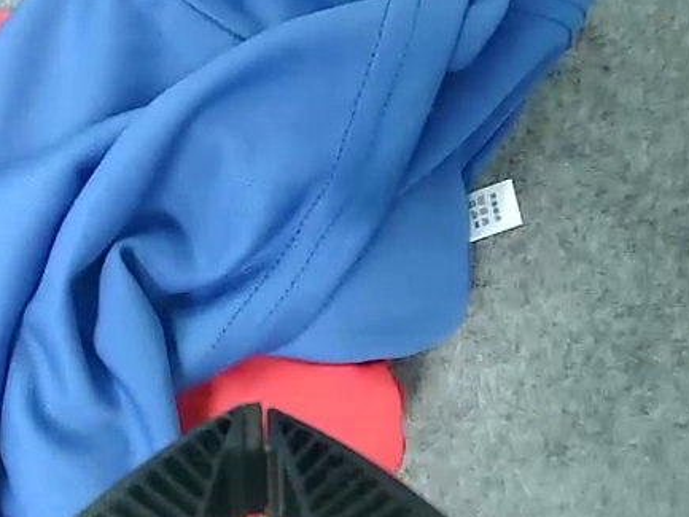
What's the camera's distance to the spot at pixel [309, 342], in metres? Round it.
0.19 m
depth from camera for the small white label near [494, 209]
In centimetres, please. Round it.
21 cm
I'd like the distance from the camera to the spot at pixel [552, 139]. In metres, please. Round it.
0.23 m
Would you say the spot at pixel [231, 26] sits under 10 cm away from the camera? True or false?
False
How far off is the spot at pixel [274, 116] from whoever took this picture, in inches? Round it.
7 in
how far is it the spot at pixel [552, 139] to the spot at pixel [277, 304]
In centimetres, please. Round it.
10 cm
